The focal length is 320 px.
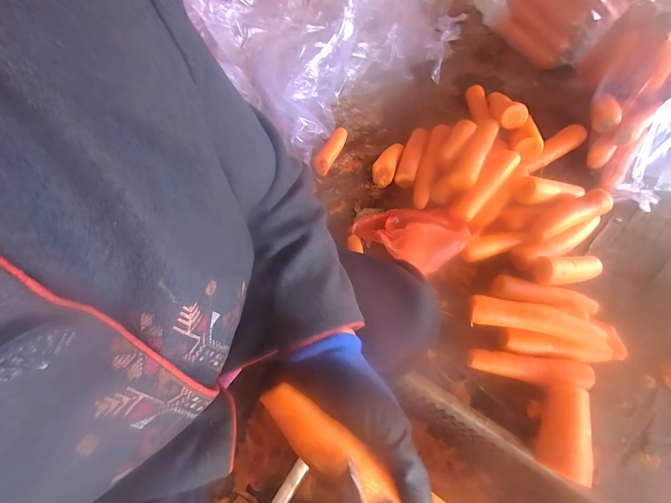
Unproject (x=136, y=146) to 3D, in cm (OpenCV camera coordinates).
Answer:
(-10.8, -5.7, 17.2)

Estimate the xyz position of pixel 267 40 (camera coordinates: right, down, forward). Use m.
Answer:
(-0.152, -0.469, 0.701)

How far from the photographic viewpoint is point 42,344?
14.4 cm

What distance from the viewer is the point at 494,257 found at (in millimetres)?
533

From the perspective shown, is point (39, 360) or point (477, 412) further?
point (477, 412)

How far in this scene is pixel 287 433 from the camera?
247mm

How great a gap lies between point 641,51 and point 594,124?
0.13 metres

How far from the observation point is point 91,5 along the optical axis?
141 millimetres

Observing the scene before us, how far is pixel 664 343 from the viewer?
479 mm

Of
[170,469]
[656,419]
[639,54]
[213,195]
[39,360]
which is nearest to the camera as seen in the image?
[39,360]

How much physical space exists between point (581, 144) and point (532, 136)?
14.7cm

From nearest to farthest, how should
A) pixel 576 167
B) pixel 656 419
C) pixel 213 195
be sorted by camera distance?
pixel 213 195 → pixel 656 419 → pixel 576 167

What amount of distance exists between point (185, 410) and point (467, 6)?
1.19 meters

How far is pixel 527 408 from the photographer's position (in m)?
0.45

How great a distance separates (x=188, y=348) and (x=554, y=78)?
98.4 cm

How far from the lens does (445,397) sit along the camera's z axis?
452 millimetres

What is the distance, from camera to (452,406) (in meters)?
0.45

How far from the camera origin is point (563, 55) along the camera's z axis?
2.403 feet

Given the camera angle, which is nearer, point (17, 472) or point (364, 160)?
point (17, 472)

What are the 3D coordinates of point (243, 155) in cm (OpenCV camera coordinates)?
(-7.2, -7.6, 25.0)

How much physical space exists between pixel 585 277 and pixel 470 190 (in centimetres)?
22.8

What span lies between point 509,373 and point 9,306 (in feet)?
1.71

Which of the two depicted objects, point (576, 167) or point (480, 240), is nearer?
point (480, 240)
